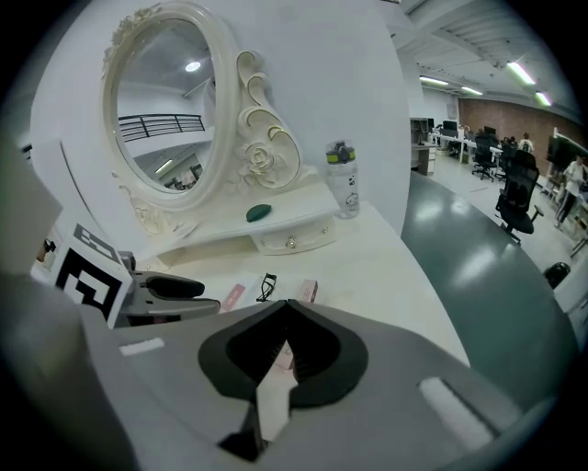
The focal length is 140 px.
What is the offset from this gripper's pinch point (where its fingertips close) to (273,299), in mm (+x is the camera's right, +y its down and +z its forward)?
(-22, 60, 112)

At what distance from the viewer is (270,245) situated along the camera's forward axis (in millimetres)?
281

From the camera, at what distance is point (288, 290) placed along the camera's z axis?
0.738 ft

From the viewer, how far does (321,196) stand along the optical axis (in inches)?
10.39

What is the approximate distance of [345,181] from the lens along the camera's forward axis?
27.4 centimetres

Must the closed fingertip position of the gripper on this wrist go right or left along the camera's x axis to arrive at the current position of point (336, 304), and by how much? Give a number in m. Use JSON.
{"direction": "right", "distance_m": 0.074}

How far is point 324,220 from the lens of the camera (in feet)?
0.803

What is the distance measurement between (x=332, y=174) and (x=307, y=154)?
2.91 inches

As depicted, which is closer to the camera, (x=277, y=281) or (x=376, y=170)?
(x=277, y=281)

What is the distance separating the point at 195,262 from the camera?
38.2 centimetres

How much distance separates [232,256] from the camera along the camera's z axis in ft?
1.148

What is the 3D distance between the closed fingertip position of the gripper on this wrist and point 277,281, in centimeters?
14.7

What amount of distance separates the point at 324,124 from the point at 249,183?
0.733 feet

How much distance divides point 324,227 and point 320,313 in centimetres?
18.8

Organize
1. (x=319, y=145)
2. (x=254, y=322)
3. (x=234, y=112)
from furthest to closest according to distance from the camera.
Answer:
(x=319, y=145) → (x=234, y=112) → (x=254, y=322)

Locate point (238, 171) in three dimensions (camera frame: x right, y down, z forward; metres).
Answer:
(-0.125, -0.146, 0.308)

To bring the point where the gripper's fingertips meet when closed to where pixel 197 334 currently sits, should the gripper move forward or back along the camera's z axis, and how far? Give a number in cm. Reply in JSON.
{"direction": "back", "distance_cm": 5.3}

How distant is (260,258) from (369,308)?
23.6cm

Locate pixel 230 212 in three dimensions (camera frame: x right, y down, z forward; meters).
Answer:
(-0.161, -0.053, 0.351)

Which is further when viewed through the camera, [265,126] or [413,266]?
[265,126]

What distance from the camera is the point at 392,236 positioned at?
242 millimetres

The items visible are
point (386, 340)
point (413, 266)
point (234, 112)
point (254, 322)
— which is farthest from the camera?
point (234, 112)

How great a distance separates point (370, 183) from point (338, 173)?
0.140 metres

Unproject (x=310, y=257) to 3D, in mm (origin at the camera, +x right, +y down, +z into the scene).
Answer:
(41, 50, 270)

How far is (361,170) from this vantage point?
12.77 inches

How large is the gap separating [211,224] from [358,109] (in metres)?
0.449

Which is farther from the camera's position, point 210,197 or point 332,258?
point 210,197
